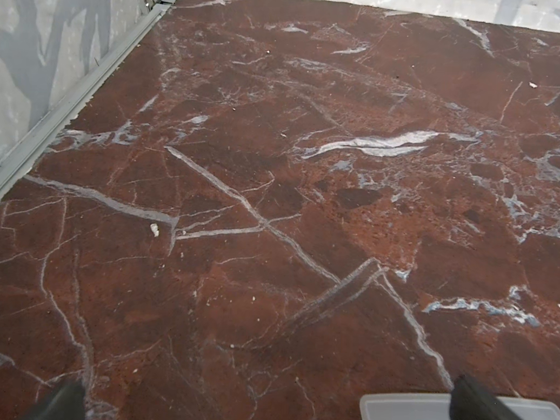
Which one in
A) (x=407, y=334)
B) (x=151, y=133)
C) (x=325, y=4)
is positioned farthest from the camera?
(x=325, y=4)

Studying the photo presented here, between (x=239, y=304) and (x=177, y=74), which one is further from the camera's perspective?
(x=177, y=74)

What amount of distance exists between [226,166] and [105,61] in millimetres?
173

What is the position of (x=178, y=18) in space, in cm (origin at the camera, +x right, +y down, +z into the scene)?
(-10.0, -17.6, 34.3)

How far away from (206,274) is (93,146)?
0.413 feet

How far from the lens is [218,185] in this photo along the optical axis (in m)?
0.23

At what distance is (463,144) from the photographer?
0.26m

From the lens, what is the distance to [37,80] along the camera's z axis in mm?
313

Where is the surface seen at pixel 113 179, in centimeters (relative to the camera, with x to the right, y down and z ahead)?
(-10.7, -1.9, 22.8)

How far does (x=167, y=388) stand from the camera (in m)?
0.16

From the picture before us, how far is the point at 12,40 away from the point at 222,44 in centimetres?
17.1

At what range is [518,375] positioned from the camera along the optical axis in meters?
0.17

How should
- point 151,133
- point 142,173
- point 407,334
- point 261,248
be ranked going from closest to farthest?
1. point 407,334
2. point 261,248
3. point 142,173
4. point 151,133

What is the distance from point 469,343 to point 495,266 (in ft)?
0.16

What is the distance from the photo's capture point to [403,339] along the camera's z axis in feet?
0.58

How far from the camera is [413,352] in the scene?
0.18m

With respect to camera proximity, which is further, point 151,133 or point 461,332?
point 151,133

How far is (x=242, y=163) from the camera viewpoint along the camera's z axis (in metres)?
0.24

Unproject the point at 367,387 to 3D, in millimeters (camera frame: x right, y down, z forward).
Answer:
(38, 73, 166)

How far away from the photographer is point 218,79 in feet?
0.95

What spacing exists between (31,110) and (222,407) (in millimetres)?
300

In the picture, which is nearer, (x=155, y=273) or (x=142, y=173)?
(x=155, y=273)

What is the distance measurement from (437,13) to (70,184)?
1.195 ft
